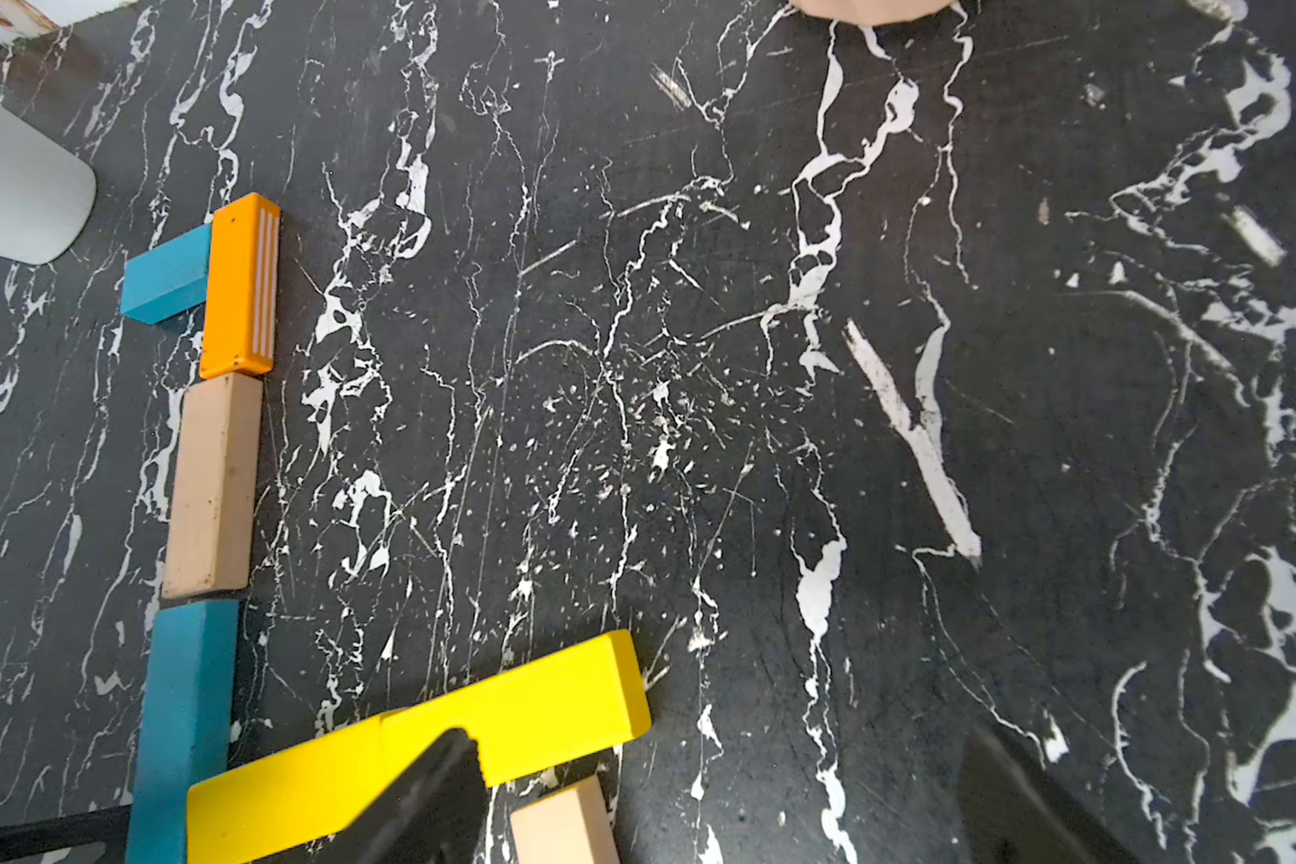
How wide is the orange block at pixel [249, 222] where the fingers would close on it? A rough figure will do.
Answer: 3 cm
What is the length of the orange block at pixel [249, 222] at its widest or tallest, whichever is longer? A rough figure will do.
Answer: 9 cm
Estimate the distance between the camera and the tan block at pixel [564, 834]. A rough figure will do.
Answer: 18 cm
